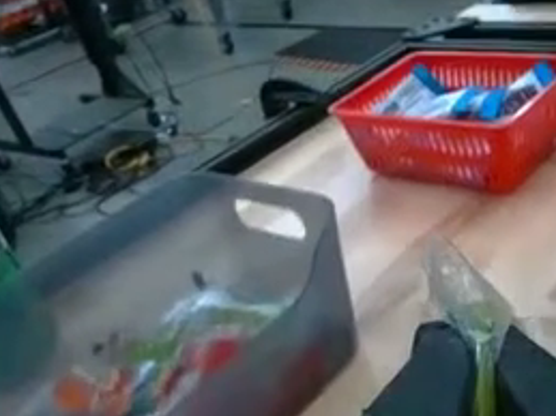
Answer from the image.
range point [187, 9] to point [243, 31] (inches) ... 24
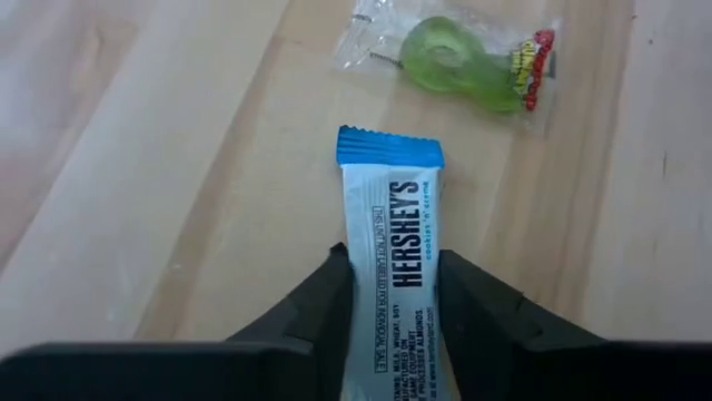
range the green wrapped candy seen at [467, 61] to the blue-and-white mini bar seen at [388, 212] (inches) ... 2
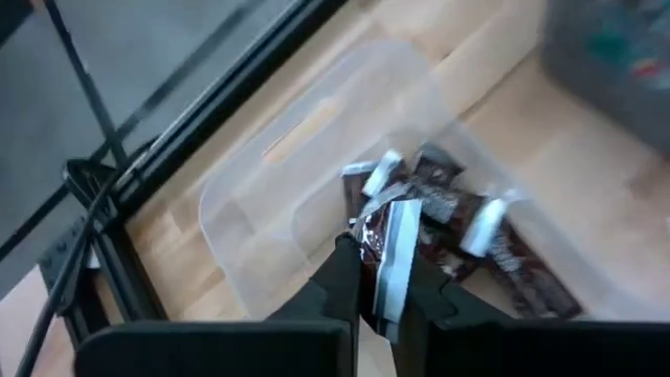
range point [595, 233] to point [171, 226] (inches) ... 12
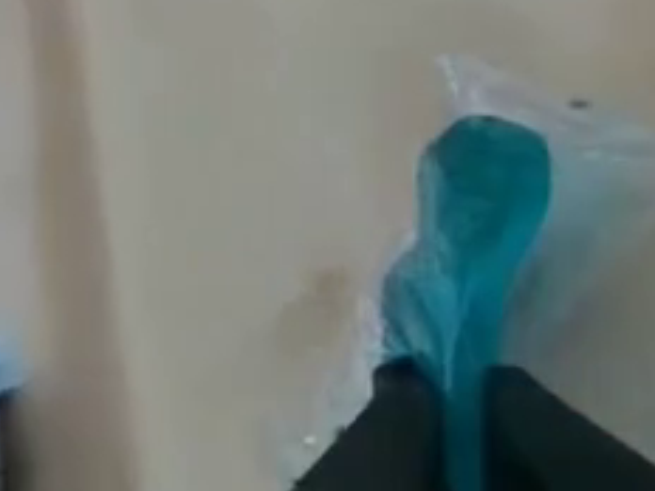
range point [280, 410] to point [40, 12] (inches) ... 4
